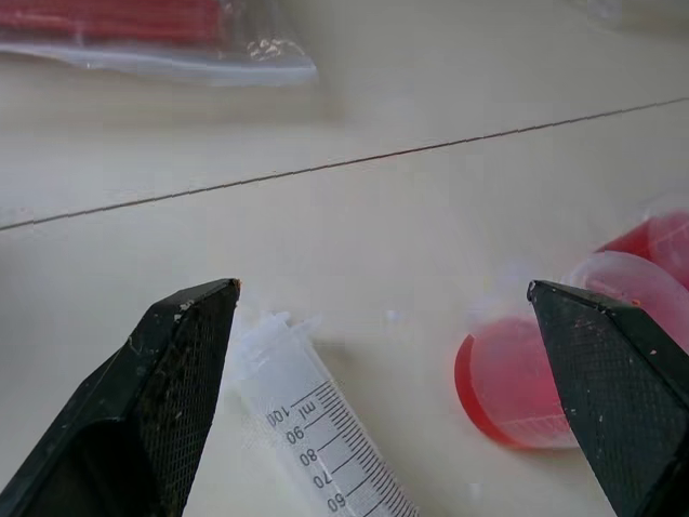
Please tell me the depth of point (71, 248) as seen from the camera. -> around 0.205 meters
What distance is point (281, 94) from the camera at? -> around 0.287 meters
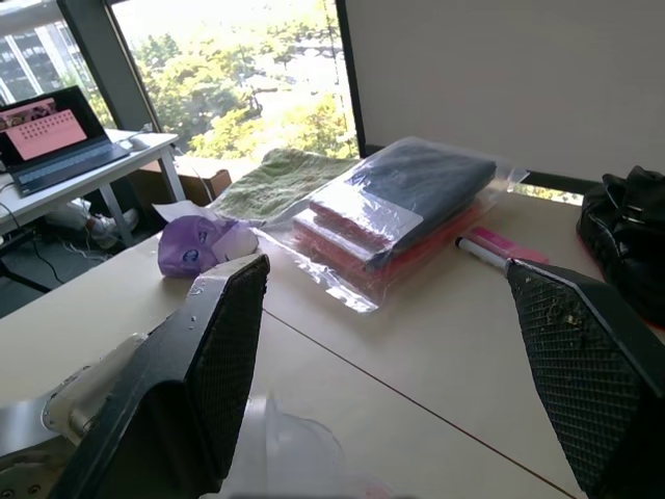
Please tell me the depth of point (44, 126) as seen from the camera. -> around 1.370 meters
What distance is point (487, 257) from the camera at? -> around 0.502 meters
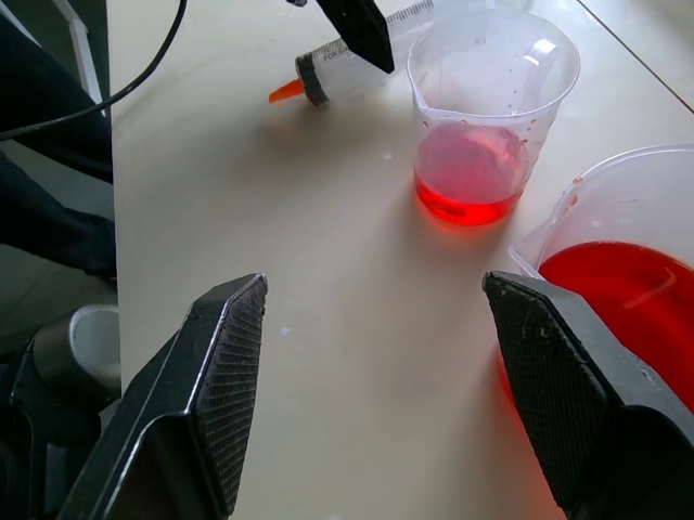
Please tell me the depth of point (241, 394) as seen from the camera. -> around 0.077 meters
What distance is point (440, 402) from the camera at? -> around 0.216 meters
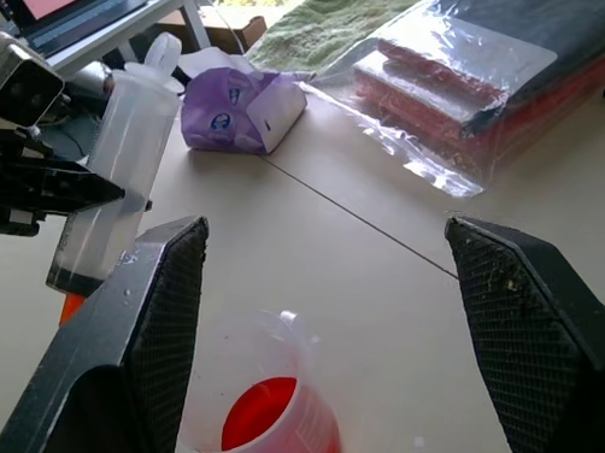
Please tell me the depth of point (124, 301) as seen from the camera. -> around 0.066 meters
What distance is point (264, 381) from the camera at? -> around 0.280 meters
